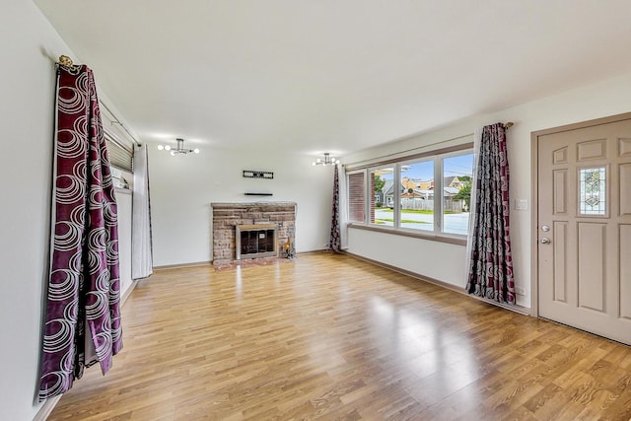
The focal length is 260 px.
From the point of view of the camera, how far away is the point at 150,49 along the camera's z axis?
1.94 m

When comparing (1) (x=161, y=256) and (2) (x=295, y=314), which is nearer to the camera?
(2) (x=295, y=314)

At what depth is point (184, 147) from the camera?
5.19 metres

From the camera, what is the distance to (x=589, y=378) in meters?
1.95

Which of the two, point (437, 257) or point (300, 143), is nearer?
point (437, 257)

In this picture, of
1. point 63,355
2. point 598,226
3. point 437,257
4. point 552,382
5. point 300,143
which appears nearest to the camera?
point 63,355

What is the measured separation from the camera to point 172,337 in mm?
2555

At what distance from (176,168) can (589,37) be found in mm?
5746

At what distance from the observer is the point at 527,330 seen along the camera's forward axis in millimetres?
2648

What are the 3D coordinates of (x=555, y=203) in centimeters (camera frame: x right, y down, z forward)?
(257, -7, 279)

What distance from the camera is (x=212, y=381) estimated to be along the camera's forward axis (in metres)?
1.93

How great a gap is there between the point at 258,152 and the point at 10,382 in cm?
507

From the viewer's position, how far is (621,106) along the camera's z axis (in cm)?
235

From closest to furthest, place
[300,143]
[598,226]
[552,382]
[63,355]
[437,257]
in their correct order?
1. [63,355]
2. [552,382]
3. [598,226]
4. [437,257]
5. [300,143]

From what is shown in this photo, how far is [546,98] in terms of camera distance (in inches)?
111

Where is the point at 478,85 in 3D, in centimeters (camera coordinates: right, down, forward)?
(157, -121, 251)

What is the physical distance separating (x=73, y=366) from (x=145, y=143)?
3.88 meters

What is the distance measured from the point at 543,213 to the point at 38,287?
171 inches

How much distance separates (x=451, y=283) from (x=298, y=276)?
2427 millimetres

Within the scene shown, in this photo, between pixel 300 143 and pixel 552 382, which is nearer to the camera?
pixel 552 382

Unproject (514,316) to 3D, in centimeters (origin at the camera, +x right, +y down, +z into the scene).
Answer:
(226, 121, 297)

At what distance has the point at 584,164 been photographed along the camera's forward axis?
259cm

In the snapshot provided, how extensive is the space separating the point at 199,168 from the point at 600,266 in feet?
19.8
